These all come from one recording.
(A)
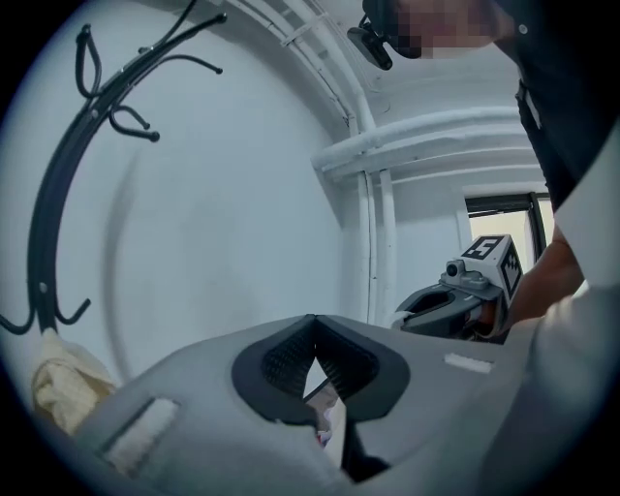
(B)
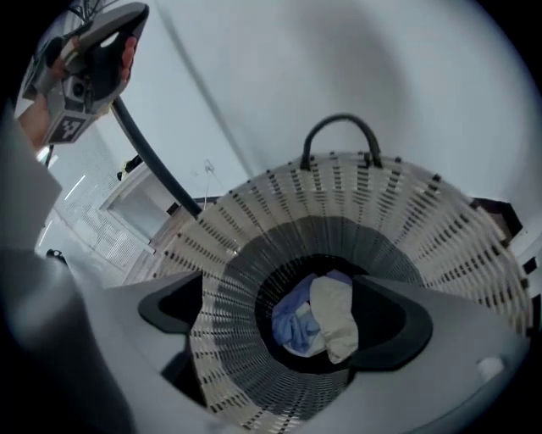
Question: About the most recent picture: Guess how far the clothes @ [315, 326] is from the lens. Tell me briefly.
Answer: Roughly 264 millimetres.

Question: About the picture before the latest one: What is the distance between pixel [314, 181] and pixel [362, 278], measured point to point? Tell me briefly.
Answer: It comes to 867 millimetres.

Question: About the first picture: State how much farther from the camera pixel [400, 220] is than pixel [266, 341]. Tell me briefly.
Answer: Roughly 1090 millimetres.

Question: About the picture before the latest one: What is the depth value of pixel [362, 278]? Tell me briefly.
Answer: Around 1078 millimetres.

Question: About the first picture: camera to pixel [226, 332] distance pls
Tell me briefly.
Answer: Its depth is about 547 millimetres.

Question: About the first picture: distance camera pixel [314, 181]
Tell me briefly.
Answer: 1151 millimetres or so.

